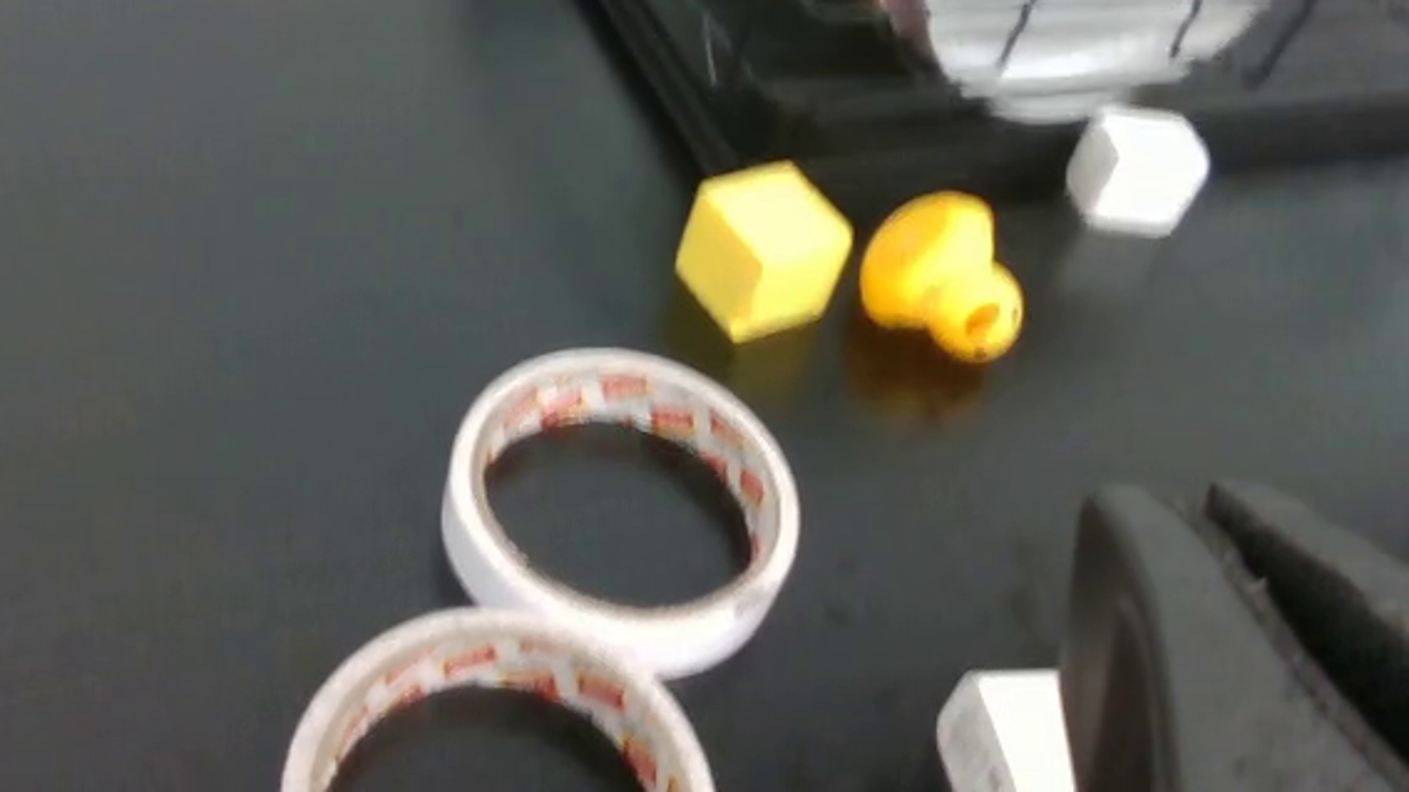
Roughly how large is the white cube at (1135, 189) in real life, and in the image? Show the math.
Real size: about 4.5 cm
Edges: (1129, 232), (1146, 111)
Size in the image = sqrt((1146 - 1129)^2 + (232 - 111)^2) = 122 px
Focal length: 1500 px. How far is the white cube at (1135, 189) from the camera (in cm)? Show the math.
Distance from the camera = focal length * real size / size in the image = 1500 * 4.5 / 122 = 55.3 cm
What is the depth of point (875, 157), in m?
0.538
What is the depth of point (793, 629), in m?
0.391
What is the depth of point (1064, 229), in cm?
55.3
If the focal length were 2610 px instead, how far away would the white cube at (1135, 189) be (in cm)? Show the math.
Distance from the camera = focal length * real size / size in the image = 2610 * 4.5 / 122 = 96.3 cm
